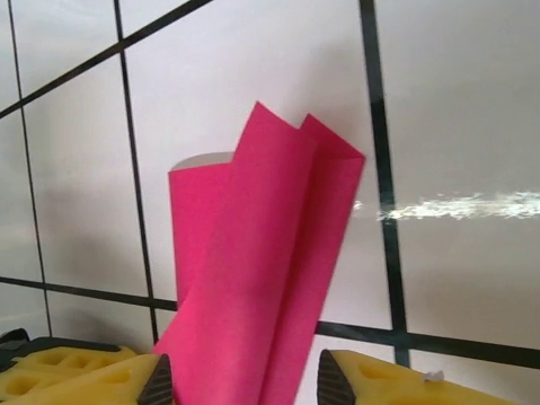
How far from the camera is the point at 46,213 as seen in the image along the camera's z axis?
222 millimetres

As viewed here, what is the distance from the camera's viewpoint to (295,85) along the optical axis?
12.0 cm

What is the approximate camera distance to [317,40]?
0.11 metres

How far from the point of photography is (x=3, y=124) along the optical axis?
0.25 metres

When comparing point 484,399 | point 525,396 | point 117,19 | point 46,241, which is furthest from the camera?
point 46,241

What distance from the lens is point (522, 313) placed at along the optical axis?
91 mm

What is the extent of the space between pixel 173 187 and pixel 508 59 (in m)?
0.11

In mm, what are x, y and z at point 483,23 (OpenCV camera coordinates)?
(42, -35, 91)

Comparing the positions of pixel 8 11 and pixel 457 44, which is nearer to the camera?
pixel 457 44

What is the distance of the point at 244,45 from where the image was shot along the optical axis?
0.13 meters

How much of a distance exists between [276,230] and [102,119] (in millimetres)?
111

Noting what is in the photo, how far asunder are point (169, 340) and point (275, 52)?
9.7 cm

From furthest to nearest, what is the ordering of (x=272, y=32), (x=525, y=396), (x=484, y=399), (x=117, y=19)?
(x=117, y=19), (x=272, y=32), (x=525, y=396), (x=484, y=399)

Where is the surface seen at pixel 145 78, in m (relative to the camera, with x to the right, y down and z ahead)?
(-0.045, -0.045, 0.160)

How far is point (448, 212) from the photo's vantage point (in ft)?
0.32

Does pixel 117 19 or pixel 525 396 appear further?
pixel 117 19

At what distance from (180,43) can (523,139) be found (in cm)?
10.5

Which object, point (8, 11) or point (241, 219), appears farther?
point (8, 11)

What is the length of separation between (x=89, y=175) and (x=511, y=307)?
16.5 cm

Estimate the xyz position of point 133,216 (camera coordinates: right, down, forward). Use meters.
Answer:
(-0.054, 0.005, 0.173)

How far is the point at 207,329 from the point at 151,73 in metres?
0.09

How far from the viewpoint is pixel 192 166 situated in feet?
0.48

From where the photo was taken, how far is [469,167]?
3.73 inches
